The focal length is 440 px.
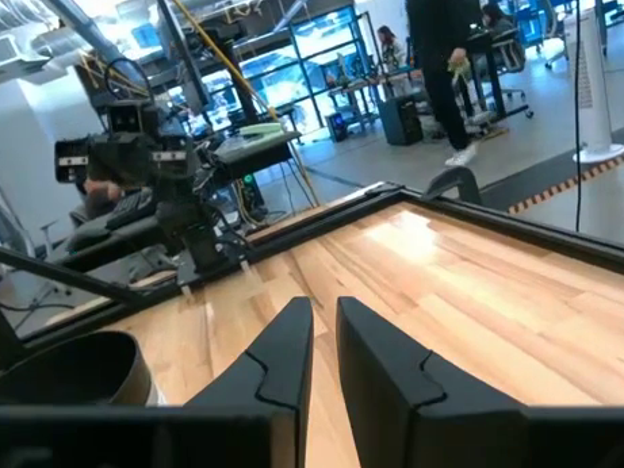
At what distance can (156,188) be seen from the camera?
0.69 metres

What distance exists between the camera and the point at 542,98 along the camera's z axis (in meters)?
4.98

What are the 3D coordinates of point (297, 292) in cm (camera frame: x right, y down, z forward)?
(-2.2, 8.2, 60.9)

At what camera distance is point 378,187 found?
909 millimetres

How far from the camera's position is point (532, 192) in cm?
279.8

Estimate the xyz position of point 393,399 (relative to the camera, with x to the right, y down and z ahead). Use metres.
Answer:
(0.013, 0.026, 0.070)

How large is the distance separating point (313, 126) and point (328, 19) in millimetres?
1196

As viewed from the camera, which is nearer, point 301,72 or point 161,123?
point 161,123

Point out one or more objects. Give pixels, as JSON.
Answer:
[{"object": "standing person", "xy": [446, 60]}]

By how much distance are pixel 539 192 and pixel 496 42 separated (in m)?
2.35

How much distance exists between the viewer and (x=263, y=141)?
1229mm

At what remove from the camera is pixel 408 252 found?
616 mm

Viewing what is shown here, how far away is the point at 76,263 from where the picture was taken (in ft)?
3.71

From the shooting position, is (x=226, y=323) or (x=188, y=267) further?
(x=188, y=267)

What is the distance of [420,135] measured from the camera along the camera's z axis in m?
4.82

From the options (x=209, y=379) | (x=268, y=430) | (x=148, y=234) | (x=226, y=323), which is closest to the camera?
(x=268, y=430)

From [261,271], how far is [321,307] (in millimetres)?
212

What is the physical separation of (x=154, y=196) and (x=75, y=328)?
270mm
